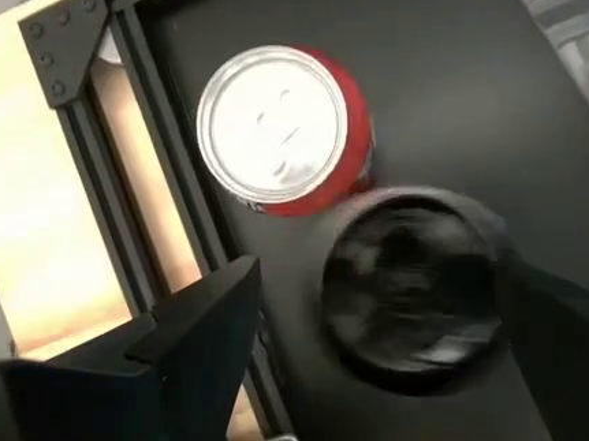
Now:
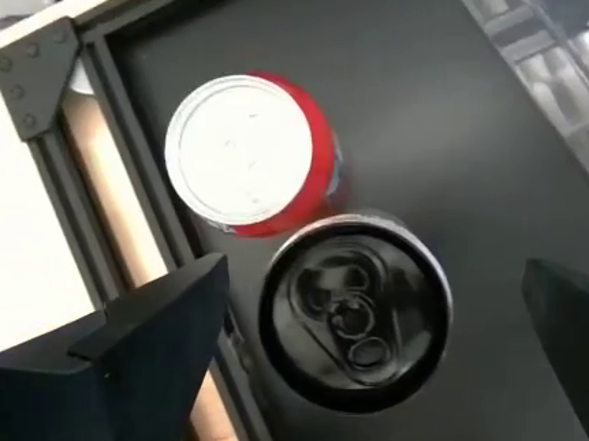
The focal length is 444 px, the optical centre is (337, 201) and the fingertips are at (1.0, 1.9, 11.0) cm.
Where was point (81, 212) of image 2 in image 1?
[107, 182]
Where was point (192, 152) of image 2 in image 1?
[223, 126]
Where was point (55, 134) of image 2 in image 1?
[83, 103]
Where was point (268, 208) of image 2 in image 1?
[300, 187]
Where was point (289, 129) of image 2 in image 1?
[323, 104]
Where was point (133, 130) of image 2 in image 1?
[161, 102]
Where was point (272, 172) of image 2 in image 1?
[305, 150]
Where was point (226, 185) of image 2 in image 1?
[257, 161]
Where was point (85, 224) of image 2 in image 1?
[111, 195]
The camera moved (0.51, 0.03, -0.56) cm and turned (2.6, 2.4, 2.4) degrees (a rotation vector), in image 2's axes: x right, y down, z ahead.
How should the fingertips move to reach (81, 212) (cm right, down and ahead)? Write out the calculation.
In image 1: (107, 182)
Lens distortion: small
Without the rotation = (107, 182) rotated by (-2.6, -2.4, -2.4) degrees = (83, 212)
Disparity in x = 83 - 81 = 2 px, too small to triangulate
Depth by eye: about 28.1 cm
Right of the camera: about -16.4 cm
Down from the camera: about 0.7 cm
Offset = (right, down, depth) - fingertips = (-16.4, 0.7, 28.1) - (1.0, 1.9, 11.0) = (-17.4, -1.2, 17.1) cm
Between the fingers? no
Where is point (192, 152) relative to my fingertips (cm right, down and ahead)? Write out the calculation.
In image 1: (223, 126)
Lens distortion: small
Without the rotation = (223, 126) rotated by (-2.6, -2.4, -2.4) degrees = (201, 151)
Disparity in x = 201 - 192 = 9 px, too small to triangulate
Depth by eye: about 16.1 cm
Right of the camera = (x - centre x) * depth / focal length = (192 - 337) * 16.1 / 444 = -5.3 cm
Down from the camera = (y - centre y) * depth / focal length = (152 - 201) * 16.1 / 444 = -1.8 cm
Offset = (right, down, depth) - fingertips = (-5.3, -1.8, 16.1) - (1.0, 1.9, 11.0) = (-6.3, -3.7, 5.1) cm
Between the fingers? no
